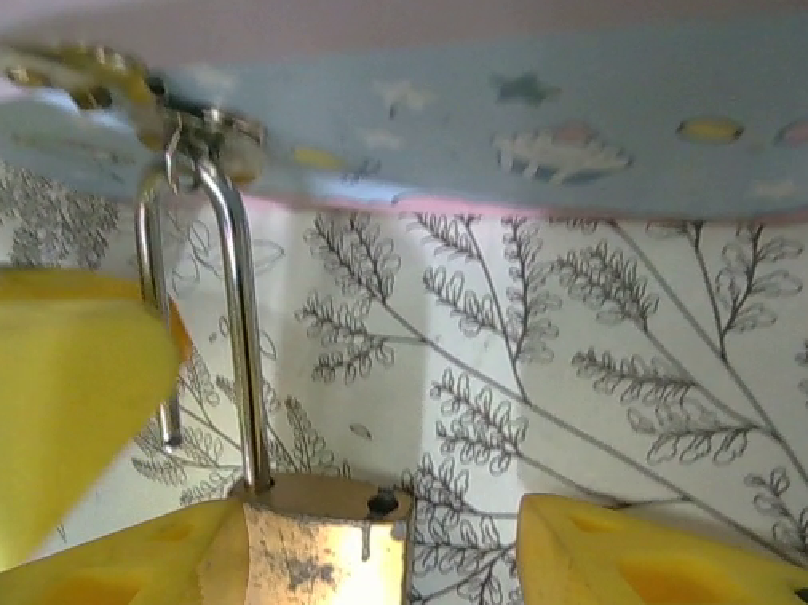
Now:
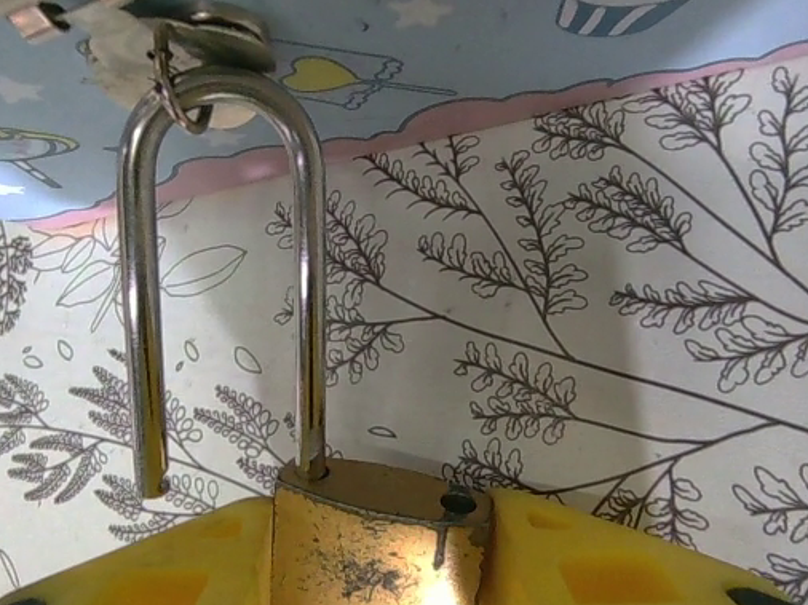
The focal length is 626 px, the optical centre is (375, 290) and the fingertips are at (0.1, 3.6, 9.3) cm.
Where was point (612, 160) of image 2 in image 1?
[602, 234]
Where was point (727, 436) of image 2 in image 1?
[645, 502]
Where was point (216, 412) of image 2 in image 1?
[233, 383]
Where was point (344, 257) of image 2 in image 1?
[360, 272]
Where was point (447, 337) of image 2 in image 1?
[430, 361]
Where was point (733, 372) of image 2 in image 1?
[663, 447]
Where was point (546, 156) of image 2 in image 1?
[547, 219]
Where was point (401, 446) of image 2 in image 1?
[373, 447]
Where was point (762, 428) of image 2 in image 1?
[677, 502]
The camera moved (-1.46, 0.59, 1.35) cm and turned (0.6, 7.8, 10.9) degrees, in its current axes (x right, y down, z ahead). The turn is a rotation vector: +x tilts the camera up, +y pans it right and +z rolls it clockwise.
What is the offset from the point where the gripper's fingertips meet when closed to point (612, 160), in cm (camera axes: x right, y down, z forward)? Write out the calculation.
Same point in image 1: (602, 234)
Lens distortion: small
With the camera's turn undone = (602, 234) rotated by (-0.6, -7.8, -10.9) degrees = (497, 210)
Shift in x = 497 - 612 = -115 px
Pixels from centre = 497 - 375 = 122 px
Depth = (focal length * move right - pixels from centre * move ahead) / shift = (626 * (-1.46) - 122 * 1.35) / (-115) = (-913.96 - 164.7) / (-115) = -1078.66 / (-115) = 9.4 cm
Right of the camera = (x - centre x) * depth / focal length = (612 - 375) * 9.4 / 626 = 3.6 cm
Down from the camera = (y - centre y) * depth / focal length = (160 - 290) * 9.4 / 626 = -2.0 cm
From the fingertips = (right, down, depth) - fingertips = (3.6, -2.0, 9.4) - (0.1, 3.6, 9.3) = (3.5, -5.6, 0.1) cm
Between the fingers? no
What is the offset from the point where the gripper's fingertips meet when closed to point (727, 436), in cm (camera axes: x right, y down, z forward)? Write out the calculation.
Same point in image 1: (645, 502)
Lens distortion: small
With the camera's turn undone = (645, 502) rotated by (-0.6, -7.8, -10.9) degrees = (583, 454)
Shift in x = 583 - 727 = -144 px
Pixels from centre = 583 - 375 = 208 px
Depth = (focal length * move right - pixels from centre * move ahead) / shift = (626 * (-1.46) - 208 * 1.35) / (-144) = (-913.96 - 280.8) / (-144) = -1194.76 / (-144) = 8.3 cm
Right of the camera = (x - centre x) * depth / focal length = (727 - 375) * 8.3 / 626 = 4.7 cm
Down from the camera = (y - centre y) * depth / focal length = (436 - 290) * 8.3 / 626 = 1.9 cm
From the fingertips = (right, down, depth) - fingertips = (4.7, 1.9, 8.3) - (0.1, 3.6, 9.3) = (4.6, -1.7, -1.0) cm
Between the fingers? maybe
